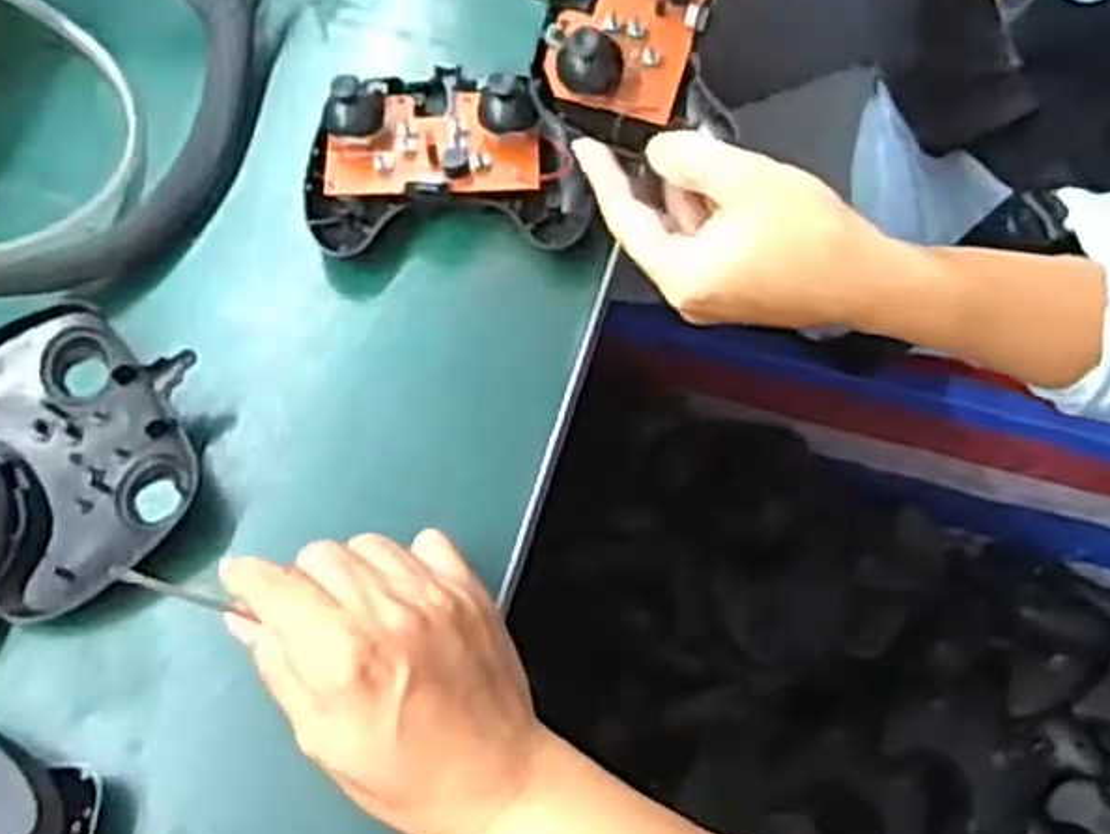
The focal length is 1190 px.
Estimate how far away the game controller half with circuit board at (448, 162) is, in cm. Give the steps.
Edges: (304, 210), (593, 198)
Physical size ~ 12.7 cm
Apparent size = sqrt((593 - 304)**2 + (210 - 198)**2) = 289 px
Depth = focal length * physical size / apparent size = 1190 * 12.7 / 289 = 52.3 cm
